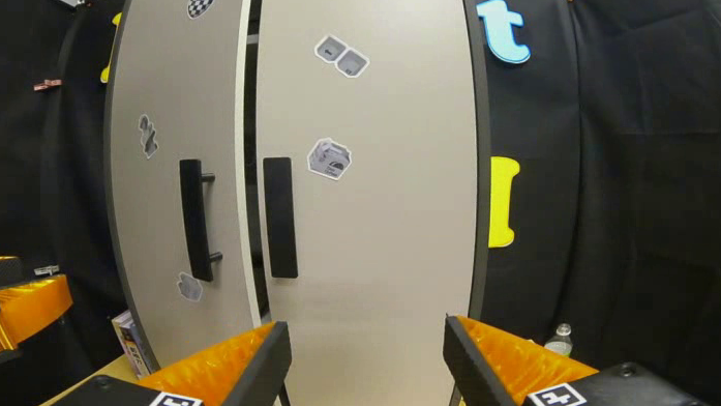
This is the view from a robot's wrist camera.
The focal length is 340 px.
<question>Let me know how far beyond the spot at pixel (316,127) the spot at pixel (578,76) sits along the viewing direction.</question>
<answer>25.0 inches.</answer>
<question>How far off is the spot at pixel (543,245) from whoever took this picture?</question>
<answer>42.4 inches.</answer>
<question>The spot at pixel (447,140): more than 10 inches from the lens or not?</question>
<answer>Yep.</answer>
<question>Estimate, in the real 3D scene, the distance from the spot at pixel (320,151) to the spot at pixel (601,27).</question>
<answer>48.7 inches.</answer>
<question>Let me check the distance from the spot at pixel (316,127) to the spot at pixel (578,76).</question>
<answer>47.0 inches.</answer>
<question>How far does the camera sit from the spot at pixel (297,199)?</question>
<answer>14.8 inches.</answer>
